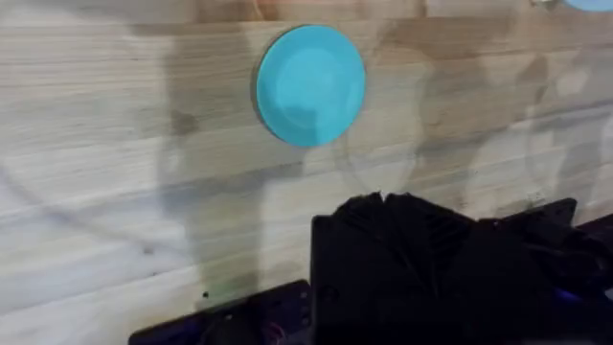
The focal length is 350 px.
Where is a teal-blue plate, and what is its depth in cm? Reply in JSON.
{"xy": [308, 84], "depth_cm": 34.2}
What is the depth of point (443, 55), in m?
0.398
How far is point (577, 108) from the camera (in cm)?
52.2
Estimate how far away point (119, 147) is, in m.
0.298
